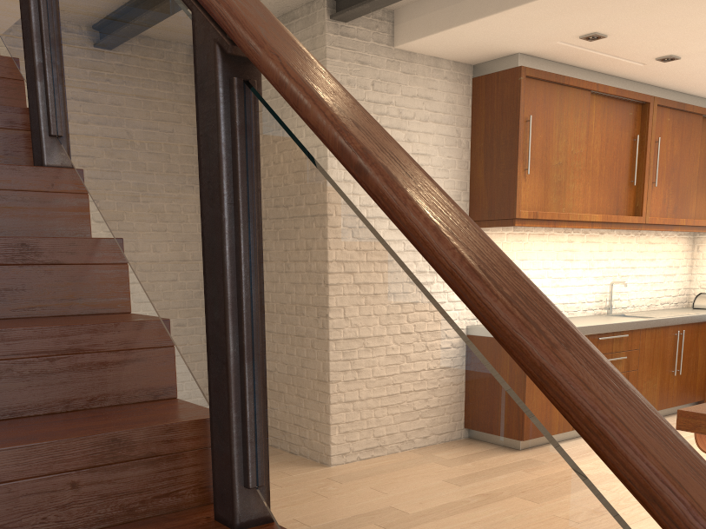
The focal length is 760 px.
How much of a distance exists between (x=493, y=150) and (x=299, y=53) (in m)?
4.61

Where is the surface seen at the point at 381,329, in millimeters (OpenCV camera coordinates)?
(42, 94, 1104)

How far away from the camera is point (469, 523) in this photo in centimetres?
96

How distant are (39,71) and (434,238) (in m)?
1.61

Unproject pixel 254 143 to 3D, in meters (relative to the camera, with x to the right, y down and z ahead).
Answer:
(-0.17, -0.20, 1.37)

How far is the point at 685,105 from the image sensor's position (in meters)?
6.89

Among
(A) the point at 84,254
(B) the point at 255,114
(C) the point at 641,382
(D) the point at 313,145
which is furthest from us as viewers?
(C) the point at 641,382

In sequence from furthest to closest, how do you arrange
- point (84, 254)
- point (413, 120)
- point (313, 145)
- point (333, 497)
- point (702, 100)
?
point (702, 100) > point (413, 120) > point (313, 145) > point (84, 254) > point (333, 497)

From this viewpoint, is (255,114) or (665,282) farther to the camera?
(665,282)

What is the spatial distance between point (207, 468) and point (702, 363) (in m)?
6.57

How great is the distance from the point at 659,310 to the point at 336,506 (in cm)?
701

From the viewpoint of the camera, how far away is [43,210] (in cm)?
210

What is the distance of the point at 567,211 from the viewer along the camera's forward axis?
5.98 m

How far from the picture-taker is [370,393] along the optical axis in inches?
44.3

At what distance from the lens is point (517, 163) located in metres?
5.56

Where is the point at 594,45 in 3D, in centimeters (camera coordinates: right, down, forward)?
(161, -142, 542)

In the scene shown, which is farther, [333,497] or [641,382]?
[641,382]

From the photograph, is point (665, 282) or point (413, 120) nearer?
point (413, 120)

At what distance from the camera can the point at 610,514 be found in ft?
2.62

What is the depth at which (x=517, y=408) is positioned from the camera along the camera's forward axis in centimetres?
90

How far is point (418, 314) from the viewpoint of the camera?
1.04 m

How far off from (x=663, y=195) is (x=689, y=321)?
3.72 feet

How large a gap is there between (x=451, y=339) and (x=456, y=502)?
0.22 meters
